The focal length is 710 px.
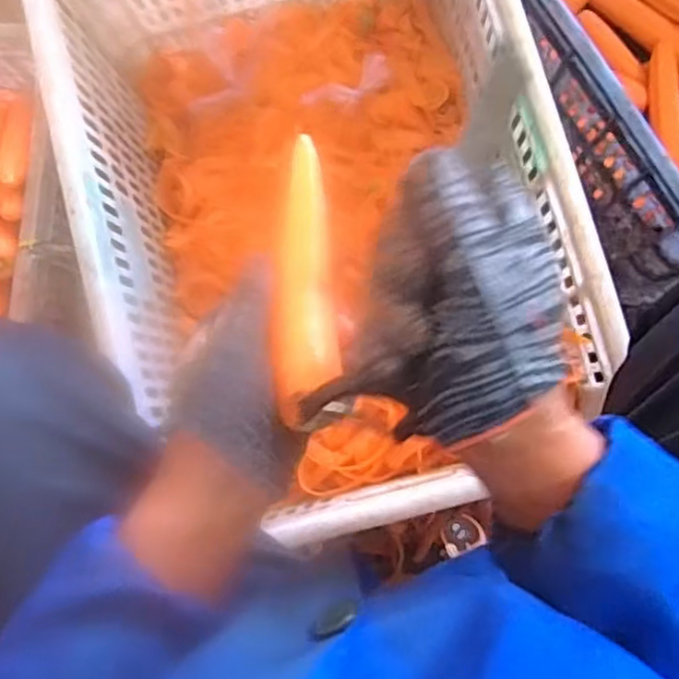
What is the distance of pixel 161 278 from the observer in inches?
30.13

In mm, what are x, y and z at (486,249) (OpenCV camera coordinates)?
(63, -39, 296)

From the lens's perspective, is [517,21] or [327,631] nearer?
[327,631]

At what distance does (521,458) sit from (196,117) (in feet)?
2.177

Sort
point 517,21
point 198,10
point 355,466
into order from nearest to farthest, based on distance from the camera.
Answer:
point 517,21 → point 355,466 → point 198,10

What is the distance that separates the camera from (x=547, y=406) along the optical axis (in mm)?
308

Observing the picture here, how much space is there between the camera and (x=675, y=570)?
30.2 centimetres

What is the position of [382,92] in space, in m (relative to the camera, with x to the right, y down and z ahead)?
(0.051, -0.289, 0.811)

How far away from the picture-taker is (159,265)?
76.7 centimetres

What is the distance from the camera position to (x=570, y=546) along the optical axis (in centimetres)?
30.2

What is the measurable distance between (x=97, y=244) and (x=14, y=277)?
93mm

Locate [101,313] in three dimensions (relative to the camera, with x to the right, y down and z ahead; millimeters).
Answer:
(-202, -24, 605)

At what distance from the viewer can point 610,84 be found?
64.5cm

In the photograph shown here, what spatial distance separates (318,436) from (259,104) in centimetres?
39.9

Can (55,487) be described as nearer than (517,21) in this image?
Yes

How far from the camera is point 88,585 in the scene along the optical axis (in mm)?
341

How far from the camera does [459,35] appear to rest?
764mm

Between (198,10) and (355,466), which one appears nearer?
(355,466)

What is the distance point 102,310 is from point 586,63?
49.7 cm

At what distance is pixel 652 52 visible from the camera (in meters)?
0.874

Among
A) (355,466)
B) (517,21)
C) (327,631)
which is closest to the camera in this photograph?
(327,631)

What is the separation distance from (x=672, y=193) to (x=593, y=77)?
13.1cm

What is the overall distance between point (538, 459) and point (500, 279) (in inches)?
3.24
